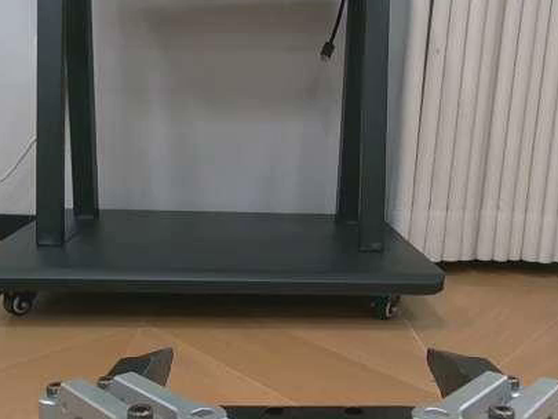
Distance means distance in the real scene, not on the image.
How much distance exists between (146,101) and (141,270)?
1.661ft

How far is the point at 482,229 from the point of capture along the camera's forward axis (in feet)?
3.479

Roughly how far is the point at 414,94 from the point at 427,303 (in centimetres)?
39.1

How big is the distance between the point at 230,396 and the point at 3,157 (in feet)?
2.743

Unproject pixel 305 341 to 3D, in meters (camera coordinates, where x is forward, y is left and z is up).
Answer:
(0.760, -0.037, -0.188)

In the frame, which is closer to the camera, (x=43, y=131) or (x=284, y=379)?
(x=284, y=379)

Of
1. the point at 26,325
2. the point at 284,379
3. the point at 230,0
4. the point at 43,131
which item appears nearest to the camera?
the point at 284,379

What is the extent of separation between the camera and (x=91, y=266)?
0.769 metres

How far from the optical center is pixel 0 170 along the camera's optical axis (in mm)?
1162

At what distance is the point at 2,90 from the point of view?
113.0 centimetres

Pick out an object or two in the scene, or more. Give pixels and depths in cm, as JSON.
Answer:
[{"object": "black wheeled stand", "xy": [205, 262], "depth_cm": 80.7}]

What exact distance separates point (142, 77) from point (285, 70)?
11.81 inches

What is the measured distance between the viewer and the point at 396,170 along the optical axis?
42.46 inches

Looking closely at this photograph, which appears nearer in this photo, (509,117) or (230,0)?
(509,117)

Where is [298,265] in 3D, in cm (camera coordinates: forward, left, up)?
(81.4, -2.8, -8.5)

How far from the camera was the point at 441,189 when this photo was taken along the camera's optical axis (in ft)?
3.405

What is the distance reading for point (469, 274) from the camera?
1.068 metres

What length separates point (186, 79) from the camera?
44.92 inches
